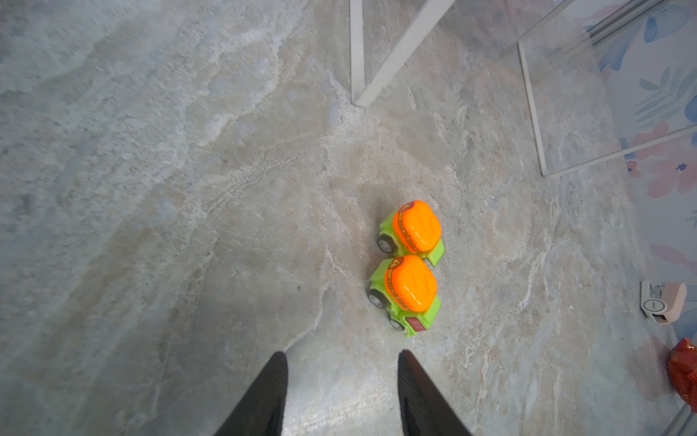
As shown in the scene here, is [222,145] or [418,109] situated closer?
[222,145]

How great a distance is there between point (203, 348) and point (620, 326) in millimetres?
518

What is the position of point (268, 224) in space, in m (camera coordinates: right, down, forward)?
(-0.044, 0.001, 0.143)

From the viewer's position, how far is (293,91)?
0.168 metres

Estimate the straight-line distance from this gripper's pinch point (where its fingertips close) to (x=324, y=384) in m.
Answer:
0.060

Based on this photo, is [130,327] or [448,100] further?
[448,100]

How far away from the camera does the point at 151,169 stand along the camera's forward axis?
122mm

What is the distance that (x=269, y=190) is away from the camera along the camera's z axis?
147 millimetres

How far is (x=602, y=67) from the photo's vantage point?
584 millimetres

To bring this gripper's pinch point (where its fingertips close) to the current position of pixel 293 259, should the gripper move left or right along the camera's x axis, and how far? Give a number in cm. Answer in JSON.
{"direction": "left", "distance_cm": 2.9}

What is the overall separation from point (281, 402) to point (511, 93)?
0.403 meters

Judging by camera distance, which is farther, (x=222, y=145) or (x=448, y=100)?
(x=448, y=100)

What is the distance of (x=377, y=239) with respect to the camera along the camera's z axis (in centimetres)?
17.7

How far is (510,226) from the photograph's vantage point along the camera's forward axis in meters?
0.262

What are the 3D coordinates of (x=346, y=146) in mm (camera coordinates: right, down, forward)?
(2, -53, 181)

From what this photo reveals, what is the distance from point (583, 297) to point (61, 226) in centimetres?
47.8

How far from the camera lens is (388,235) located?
16.5 cm

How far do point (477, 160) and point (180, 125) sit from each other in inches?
10.22

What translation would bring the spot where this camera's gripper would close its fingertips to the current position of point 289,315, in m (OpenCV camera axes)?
(-0.030, -0.002, 0.045)

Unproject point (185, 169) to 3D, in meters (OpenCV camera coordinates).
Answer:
(-0.083, -0.026, 0.129)

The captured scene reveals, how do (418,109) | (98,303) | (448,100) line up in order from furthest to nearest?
1. (448,100)
2. (418,109)
3. (98,303)

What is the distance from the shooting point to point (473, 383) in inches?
7.66

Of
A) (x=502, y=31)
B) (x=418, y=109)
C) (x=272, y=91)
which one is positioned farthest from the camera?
(x=502, y=31)

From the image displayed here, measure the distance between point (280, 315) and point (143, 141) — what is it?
4.31 inches

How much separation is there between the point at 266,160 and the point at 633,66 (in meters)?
0.849

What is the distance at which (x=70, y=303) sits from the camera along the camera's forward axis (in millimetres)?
100

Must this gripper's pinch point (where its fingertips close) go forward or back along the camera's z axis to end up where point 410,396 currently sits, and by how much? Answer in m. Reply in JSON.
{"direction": "back", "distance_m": 0.018}
